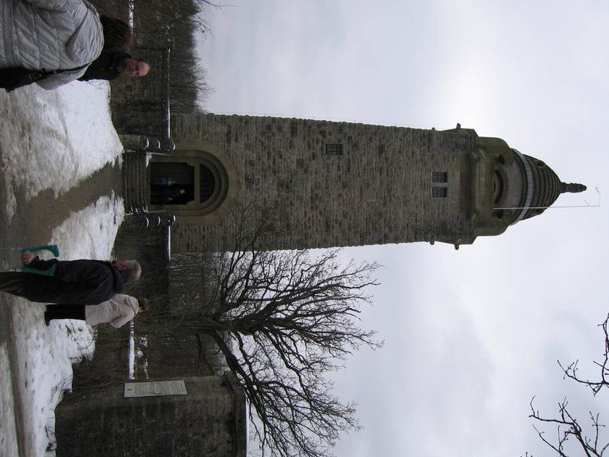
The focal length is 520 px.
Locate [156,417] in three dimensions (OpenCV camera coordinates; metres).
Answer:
(-2.09, 2.66, 7.42)

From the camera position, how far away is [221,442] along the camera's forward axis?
25.5 feet

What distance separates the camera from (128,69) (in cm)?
485

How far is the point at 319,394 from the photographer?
10457 millimetres

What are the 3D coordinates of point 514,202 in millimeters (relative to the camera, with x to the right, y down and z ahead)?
(5663, -706, 13894)

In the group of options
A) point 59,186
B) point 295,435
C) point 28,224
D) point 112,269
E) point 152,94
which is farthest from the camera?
point 152,94

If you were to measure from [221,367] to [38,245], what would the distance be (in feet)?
22.3

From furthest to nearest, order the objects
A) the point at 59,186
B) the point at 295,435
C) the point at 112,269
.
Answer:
the point at 295,435 → the point at 59,186 → the point at 112,269

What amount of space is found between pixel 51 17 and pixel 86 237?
577 cm

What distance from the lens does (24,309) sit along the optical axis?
6.18 m

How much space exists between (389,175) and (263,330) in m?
5.03

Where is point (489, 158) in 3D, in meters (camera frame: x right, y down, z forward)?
(4.78, -1.82, 13.29)

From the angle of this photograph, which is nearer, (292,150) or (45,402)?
(45,402)

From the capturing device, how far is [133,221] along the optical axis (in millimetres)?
11510

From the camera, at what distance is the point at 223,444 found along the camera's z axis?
7.80m

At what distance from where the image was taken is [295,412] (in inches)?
400

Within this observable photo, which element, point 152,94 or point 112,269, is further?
point 152,94

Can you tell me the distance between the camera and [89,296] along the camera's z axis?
4936mm

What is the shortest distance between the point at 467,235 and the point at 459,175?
5.25 feet

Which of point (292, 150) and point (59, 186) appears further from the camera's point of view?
point (292, 150)

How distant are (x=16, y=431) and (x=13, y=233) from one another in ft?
7.12

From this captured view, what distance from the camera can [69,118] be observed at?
823 centimetres

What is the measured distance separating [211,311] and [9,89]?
24.7 ft
